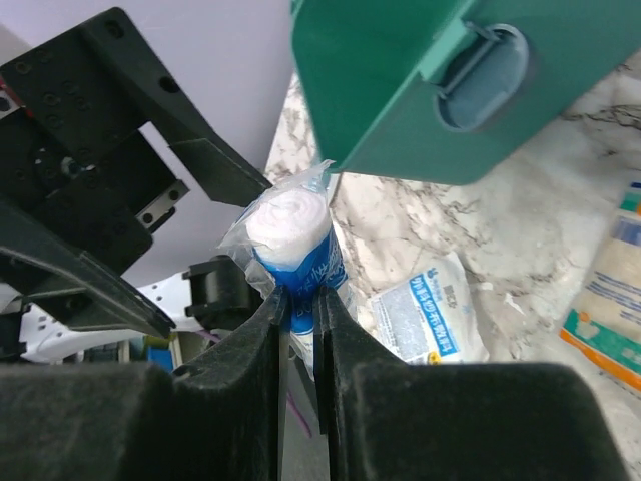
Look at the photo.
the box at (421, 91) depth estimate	195 millimeters
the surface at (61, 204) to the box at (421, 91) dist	181 millimeters
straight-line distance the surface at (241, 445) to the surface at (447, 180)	262 millimeters
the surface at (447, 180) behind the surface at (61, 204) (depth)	104 millimeters
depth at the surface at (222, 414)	47 millimeters
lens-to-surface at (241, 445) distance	57 millimeters
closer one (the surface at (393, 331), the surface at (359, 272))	the surface at (393, 331)
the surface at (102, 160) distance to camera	201 millimeters
